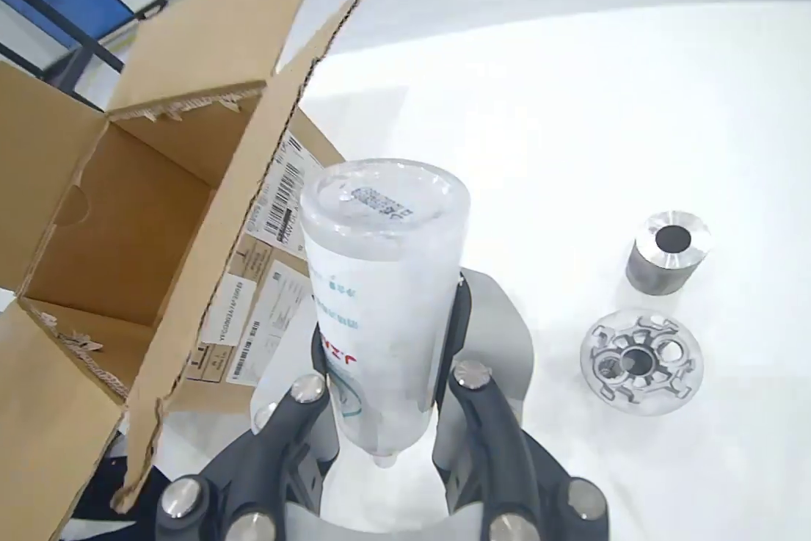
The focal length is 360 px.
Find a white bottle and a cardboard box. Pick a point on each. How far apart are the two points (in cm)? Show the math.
White bottle: pixel (382, 224), depth ≈ 7.3 cm
Cardboard box: pixel (114, 219), depth ≈ 43.2 cm
Difference in the image plane ≈ 35.5 cm
Depth difference = 43.2 − 7.3 = 35.9 cm
Straight-line distance = √(difference in the image plane² + depth difference²) = √(35.5² + 35.9²) = 50.5 cm
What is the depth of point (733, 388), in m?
0.203
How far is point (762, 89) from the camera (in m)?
0.240
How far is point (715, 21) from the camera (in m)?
0.270
